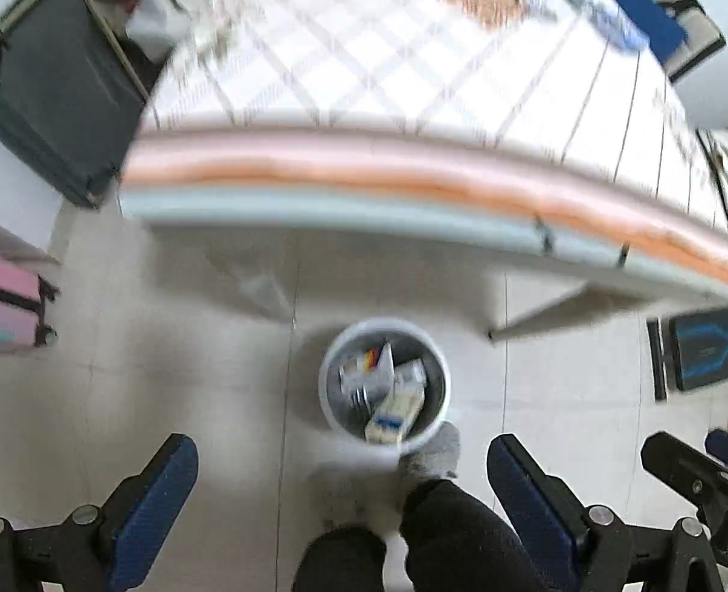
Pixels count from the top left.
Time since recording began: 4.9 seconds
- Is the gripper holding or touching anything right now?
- No, the gripper's jaws are open and not holding anything.
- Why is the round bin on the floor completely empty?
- It isn't empty; there are things inside it.
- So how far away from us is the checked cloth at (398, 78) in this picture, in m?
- about 0.294 m
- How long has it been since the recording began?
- It has been 4.9 seconds since the recording began.
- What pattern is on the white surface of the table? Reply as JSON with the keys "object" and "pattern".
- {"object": "table surface", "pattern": "crisscrossing lines"}
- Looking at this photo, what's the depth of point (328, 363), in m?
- about 0.679 m
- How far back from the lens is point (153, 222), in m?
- about 0.248 m
